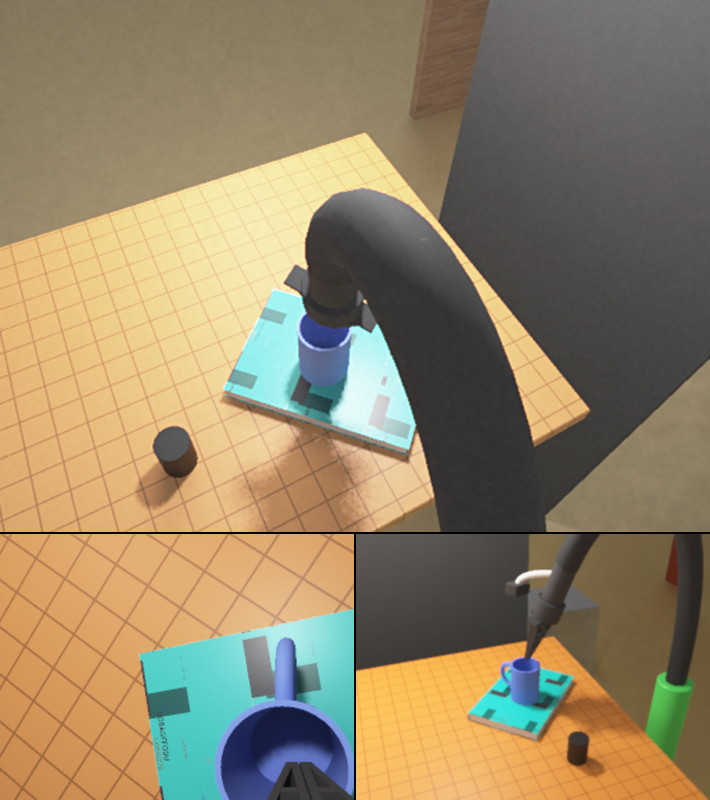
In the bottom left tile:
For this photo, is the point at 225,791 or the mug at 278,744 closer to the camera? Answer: Of the point at 225,791 and the mug at 278,744, nearest the camera position is the point at 225,791.
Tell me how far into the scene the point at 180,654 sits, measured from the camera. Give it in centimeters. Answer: The camera sees the point at 180,654 at a depth of 26.6 cm.
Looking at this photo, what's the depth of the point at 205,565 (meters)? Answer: The estimated depth of the point at 205,565 from the camera is 0.287 m.
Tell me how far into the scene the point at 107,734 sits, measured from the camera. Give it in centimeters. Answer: The estimated depth of the point at 107,734 from the camera is 30.7 cm.
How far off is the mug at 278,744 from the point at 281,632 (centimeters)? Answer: Taking depth into account, the point at 281,632 and the mug at 278,744 are 8.3 cm apart.
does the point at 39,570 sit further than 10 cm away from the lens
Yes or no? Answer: yes
